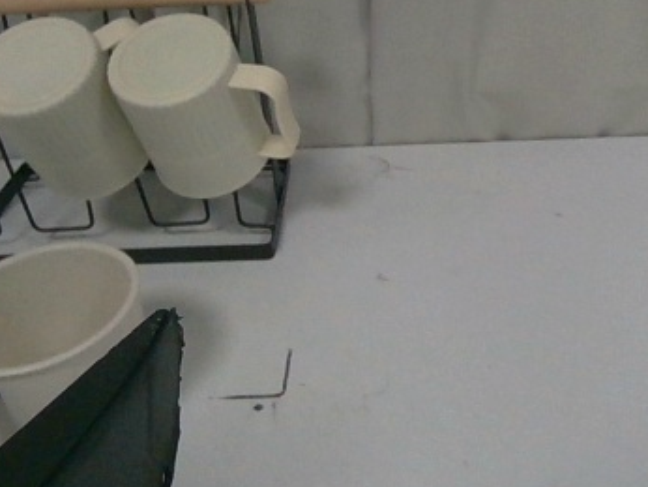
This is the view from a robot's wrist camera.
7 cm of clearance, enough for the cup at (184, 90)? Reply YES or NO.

NO

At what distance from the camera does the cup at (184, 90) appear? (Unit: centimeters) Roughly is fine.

42 cm

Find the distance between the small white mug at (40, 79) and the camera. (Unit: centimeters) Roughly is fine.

43 cm

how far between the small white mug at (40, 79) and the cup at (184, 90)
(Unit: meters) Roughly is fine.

0.09 m

